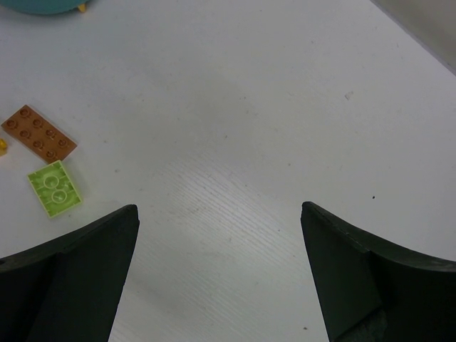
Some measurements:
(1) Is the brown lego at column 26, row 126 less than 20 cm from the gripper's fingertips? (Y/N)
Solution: N
